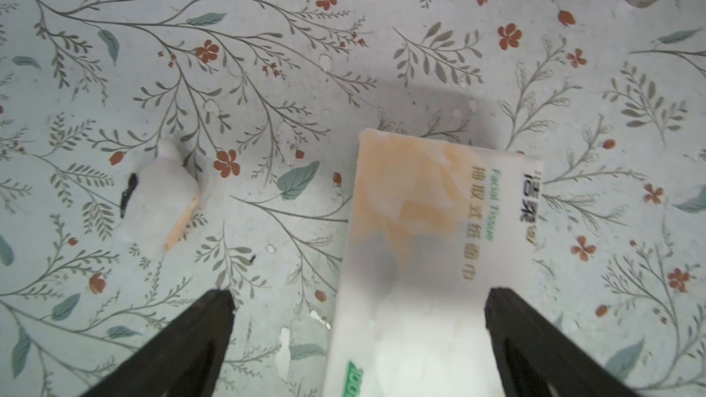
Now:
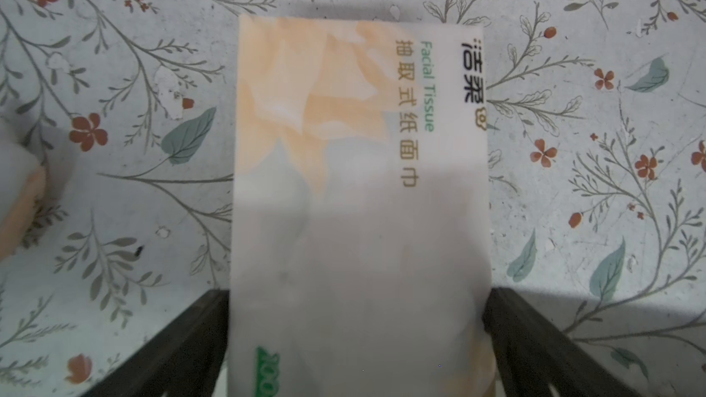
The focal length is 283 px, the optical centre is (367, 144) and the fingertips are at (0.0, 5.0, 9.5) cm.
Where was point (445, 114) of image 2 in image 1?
[503, 229]
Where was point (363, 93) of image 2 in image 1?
[443, 204]
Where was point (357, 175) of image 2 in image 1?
[431, 262]
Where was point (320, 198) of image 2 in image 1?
[404, 273]
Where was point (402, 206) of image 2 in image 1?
[461, 292]
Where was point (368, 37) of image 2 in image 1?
[452, 160]
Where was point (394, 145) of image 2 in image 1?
[461, 246]
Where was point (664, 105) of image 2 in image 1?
out of view
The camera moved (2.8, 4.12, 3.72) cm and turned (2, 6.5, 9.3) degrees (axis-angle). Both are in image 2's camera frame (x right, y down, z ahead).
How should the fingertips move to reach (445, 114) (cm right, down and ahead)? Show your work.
Match in image 1: (503, 229)
Lens distortion: small, but non-square pixels can throw off triangulation
Depth by eye ≈ 9.9 cm
Right of the camera = (x - centre x) · depth / focal length = (445 - 367) · 9.9 / 283 = 2.7 cm
Down from the camera = (y - centre y) · depth / focal length = (114 - 144) · 9.9 / 283 = -1.0 cm
Offset = (right, down, depth) - fingertips = (2.7, -1.0, 9.9) - (0.0, 5.0, 9.5) = (2.7, -6.0, 0.4) cm
Between the fingers? no
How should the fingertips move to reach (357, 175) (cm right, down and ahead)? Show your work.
Match in image 1: (431, 262)
Lens distortion: small, but non-square pixels can throw off triangulation
Depth by eye ≈ 9.5 cm
Right of the camera = (x - centre x) · depth / focal length = (357 - 367) · 9.5 / 283 = -0.3 cm
Down from the camera = (y - centre y) · depth / focal length = (175 - 144) · 9.5 / 283 = 1.0 cm
Offset = (right, down, depth) - fingertips = (-0.3, 1.0, 9.5) - (0.0, 5.0, 9.5) = (-0.3, -4.0, 0.0) cm
Between the fingers? no
